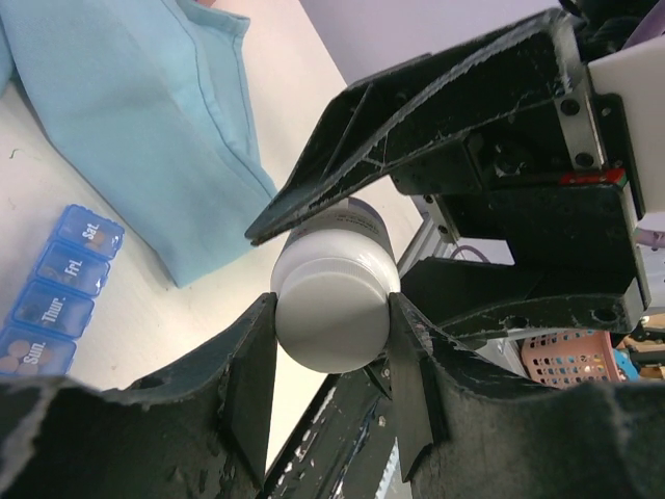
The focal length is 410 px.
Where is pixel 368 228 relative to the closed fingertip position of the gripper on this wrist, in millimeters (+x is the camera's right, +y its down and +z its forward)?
(14, -27, 12)

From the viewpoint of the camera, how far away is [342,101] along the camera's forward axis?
0.591 ft

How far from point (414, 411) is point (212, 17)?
1.498ft

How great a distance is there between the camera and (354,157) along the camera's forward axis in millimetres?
141

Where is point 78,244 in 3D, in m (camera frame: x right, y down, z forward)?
(-0.170, -0.003, 0.262)

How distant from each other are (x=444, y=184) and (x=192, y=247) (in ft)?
0.708

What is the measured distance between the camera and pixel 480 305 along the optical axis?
0.170 metres

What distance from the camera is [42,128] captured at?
28.7 centimetres

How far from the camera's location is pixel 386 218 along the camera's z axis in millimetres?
623

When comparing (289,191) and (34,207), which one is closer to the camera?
(289,191)

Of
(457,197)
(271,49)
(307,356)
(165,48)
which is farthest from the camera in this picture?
(271,49)

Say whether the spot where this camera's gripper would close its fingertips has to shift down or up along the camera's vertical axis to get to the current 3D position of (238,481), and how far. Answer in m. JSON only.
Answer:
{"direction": "down", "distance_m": 0.031}

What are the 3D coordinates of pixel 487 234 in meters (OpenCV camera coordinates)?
(0.077, -0.007, 0.208)

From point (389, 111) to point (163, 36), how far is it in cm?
28.7

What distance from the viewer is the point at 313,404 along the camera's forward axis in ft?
1.318

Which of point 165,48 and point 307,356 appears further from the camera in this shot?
point 165,48

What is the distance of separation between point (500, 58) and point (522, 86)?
0.010 meters

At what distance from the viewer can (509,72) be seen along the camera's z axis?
0.113m

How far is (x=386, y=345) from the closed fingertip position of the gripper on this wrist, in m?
0.025

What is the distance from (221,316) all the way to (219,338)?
10.40 inches

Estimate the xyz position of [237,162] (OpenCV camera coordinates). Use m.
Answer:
(-0.098, -0.083, 0.391)

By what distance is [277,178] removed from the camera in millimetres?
465

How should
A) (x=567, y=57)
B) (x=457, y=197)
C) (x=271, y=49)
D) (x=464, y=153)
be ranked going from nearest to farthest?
(x=567, y=57), (x=464, y=153), (x=457, y=197), (x=271, y=49)

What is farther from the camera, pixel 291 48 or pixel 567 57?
pixel 291 48

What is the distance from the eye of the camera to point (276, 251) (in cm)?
42.8

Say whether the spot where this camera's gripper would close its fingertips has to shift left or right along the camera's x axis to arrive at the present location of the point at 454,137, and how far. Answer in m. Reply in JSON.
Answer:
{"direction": "right", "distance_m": 0.040}

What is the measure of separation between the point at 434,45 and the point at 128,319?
1.954 ft
